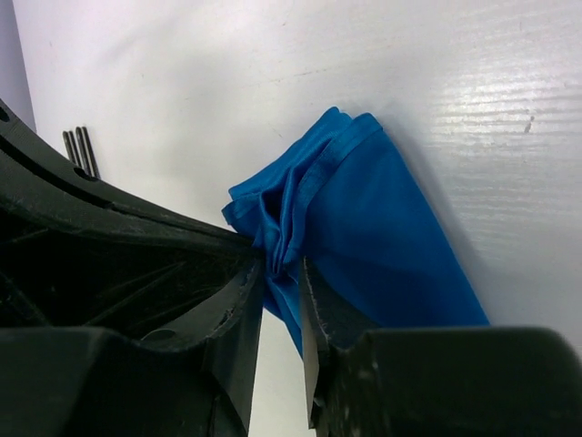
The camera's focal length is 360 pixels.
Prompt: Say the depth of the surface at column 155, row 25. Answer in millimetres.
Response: 250 mm, roughly.

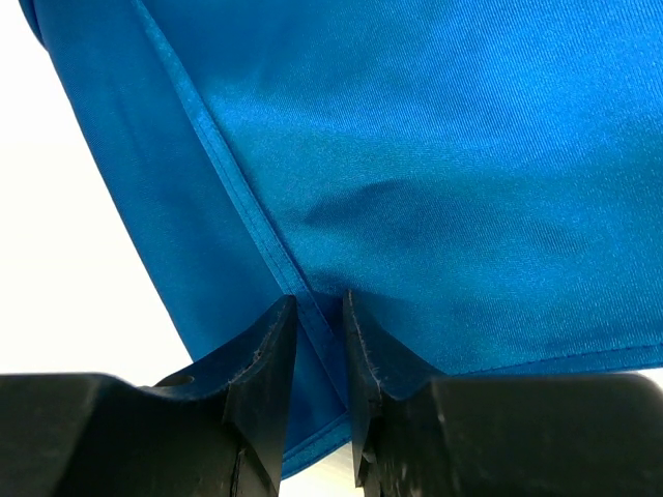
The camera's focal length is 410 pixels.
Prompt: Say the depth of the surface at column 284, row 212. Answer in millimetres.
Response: 148 mm, roughly.

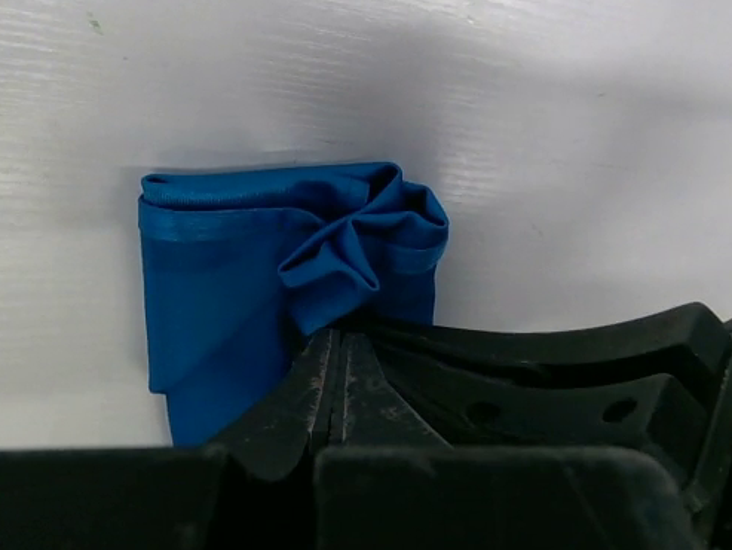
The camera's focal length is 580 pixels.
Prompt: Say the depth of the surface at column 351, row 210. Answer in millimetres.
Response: 178 mm, roughly.

